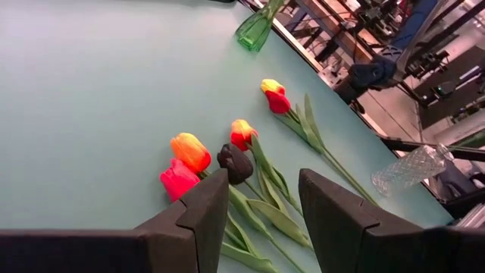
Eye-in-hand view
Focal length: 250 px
Prompt: Tell me the width of the orange tulip seen at column 191, row 152 in the real world.
Response: I'd put it at 2.7 centimetres.

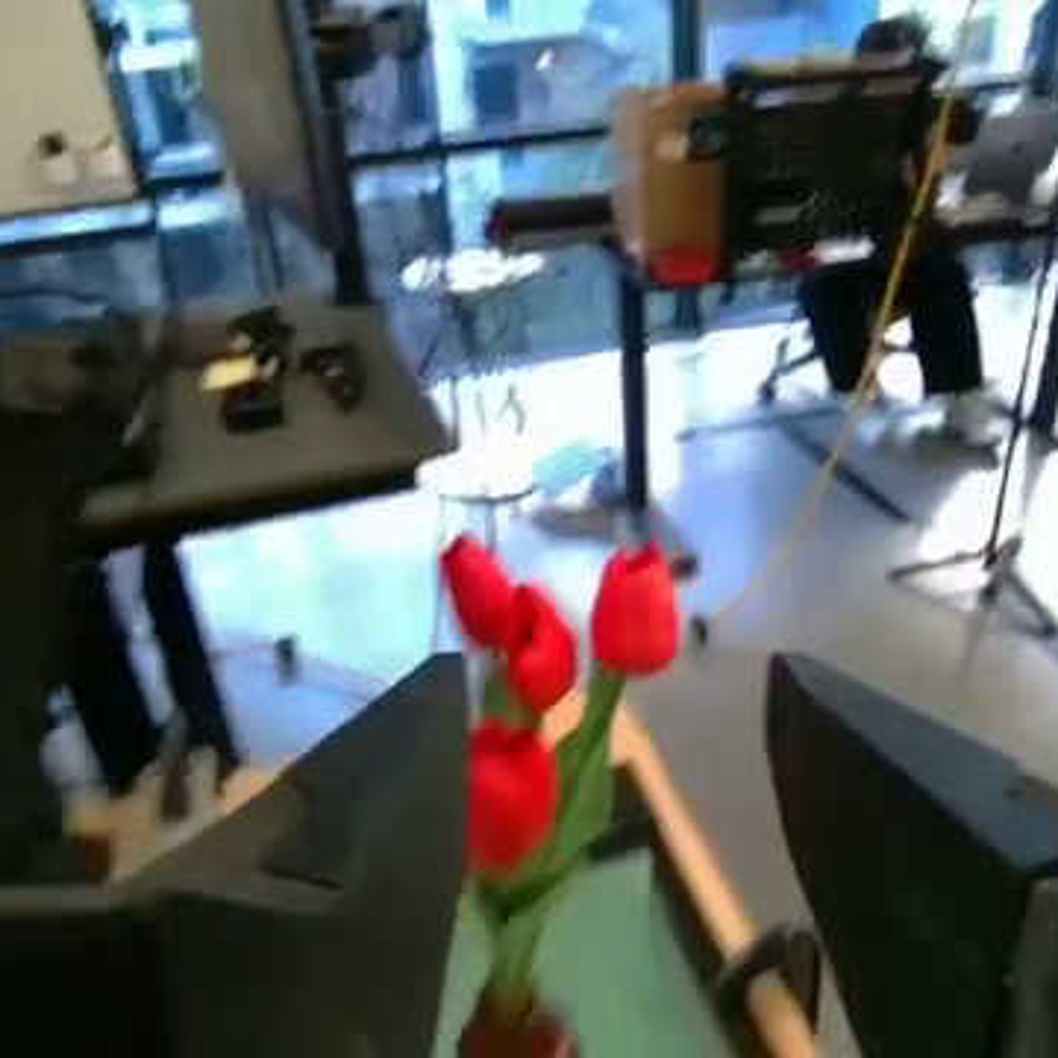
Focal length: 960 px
Prompt: Tell me the width of the red tulip seen at column 633, row 615 in the real world.
Response: I'd put it at 2.9 centimetres.

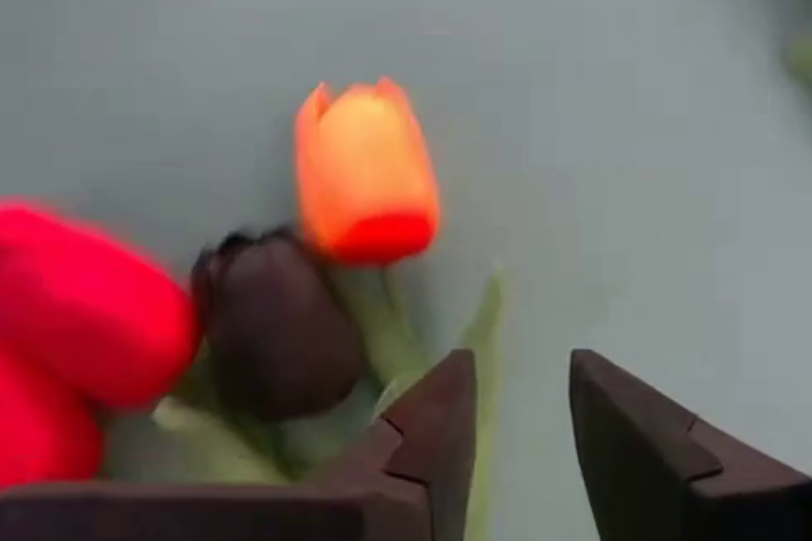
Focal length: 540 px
Prompt: Tell me the width of the dark tulip seen at column 283, row 336 in the real world.
Response: I'd put it at 2.9 centimetres.

